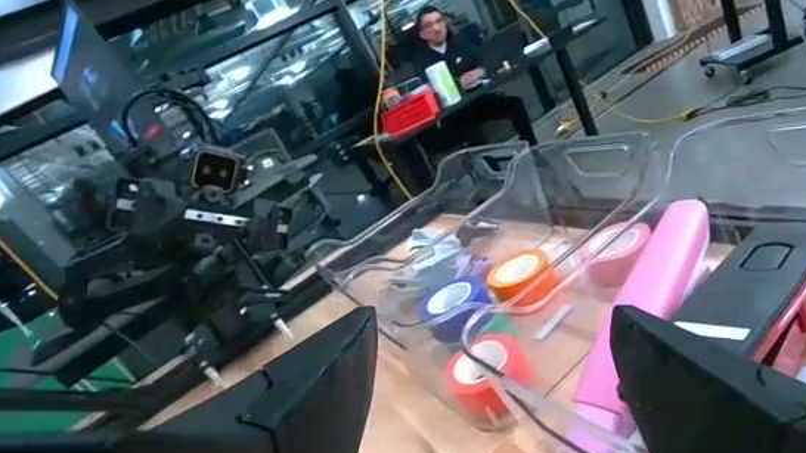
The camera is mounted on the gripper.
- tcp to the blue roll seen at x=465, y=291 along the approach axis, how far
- ~28.8 centimetres
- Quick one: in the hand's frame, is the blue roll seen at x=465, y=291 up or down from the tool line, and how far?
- 13.4 centimetres down
